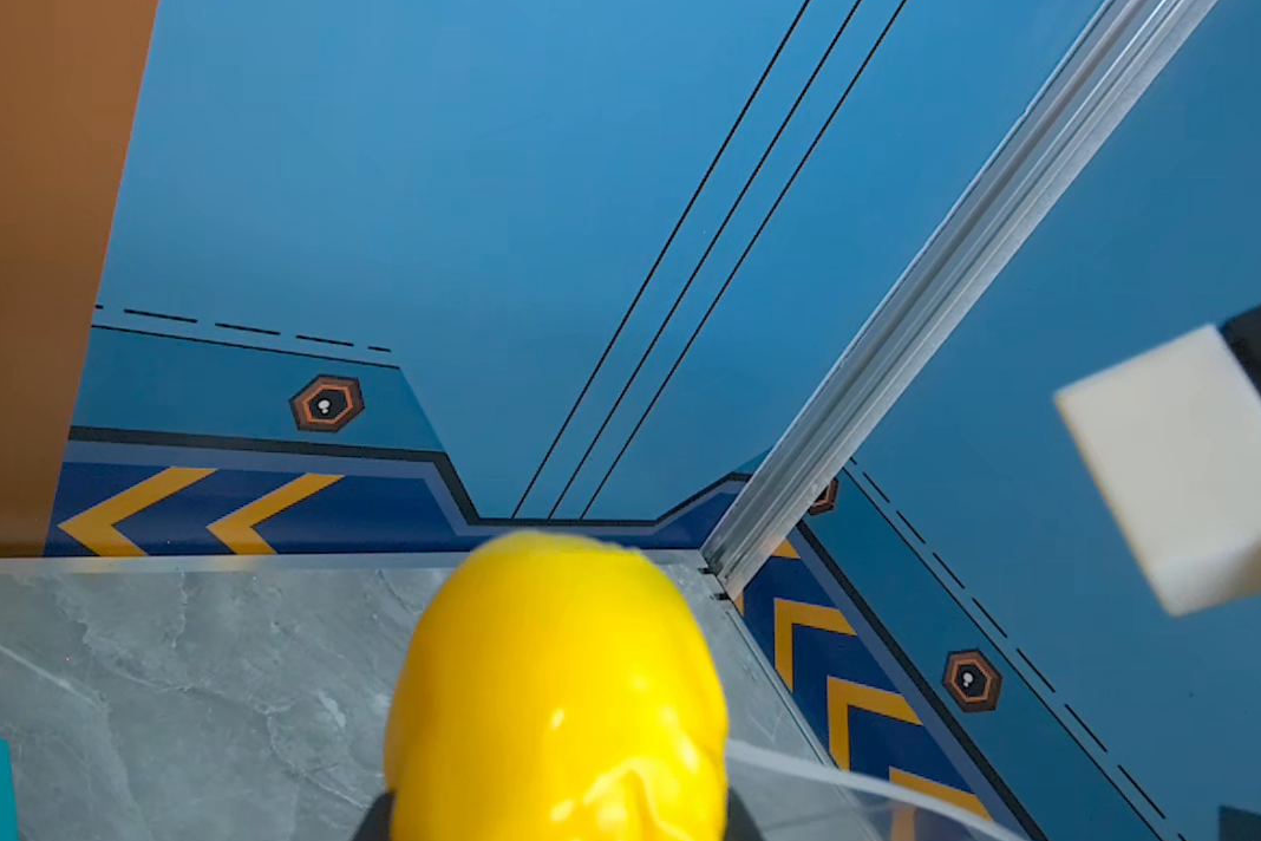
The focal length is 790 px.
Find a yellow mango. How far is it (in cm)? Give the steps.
Location: (555, 723)
Endpoints: (392, 819), (724, 819)
Span in the image = 724 − 392 = 332 px
Real span ≈ 3.3 cm
Distance = focal length × real span ÷ span in the image = 790 × 3.3 ÷ 332 = 7.9 cm
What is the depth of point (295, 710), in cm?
45.7
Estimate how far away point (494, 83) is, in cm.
41.2
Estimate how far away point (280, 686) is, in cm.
46.3
